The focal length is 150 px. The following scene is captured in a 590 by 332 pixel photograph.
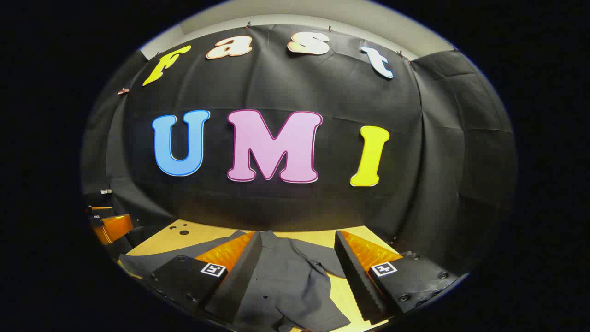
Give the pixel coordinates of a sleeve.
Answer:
(152, 260)

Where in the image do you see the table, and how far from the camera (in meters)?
[193,233], 0.540 meters

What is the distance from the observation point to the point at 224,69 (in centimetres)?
43.7

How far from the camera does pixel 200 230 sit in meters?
0.580

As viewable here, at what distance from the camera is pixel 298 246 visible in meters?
0.546

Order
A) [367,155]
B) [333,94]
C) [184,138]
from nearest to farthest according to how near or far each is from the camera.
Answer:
[184,138] → [333,94] → [367,155]

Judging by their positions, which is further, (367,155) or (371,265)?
(367,155)

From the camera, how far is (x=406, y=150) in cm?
65.5

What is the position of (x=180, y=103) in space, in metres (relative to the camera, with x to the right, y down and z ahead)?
(-0.498, -0.324, 0.426)

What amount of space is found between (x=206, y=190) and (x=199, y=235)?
26.7cm

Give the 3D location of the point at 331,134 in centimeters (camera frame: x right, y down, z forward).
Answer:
(14.7, -16.6, 57.6)

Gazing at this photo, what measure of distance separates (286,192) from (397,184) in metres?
0.623

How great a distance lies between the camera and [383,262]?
0.070 meters

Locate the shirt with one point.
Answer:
(281, 281)

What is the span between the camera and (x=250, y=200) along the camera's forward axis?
600 millimetres

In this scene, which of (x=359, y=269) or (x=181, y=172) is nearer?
(x=359, y=269)

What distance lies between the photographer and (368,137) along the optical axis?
1.972 ft

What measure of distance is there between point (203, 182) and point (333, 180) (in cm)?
56.3

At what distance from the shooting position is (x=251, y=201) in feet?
1.977

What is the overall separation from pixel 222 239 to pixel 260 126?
570 mm
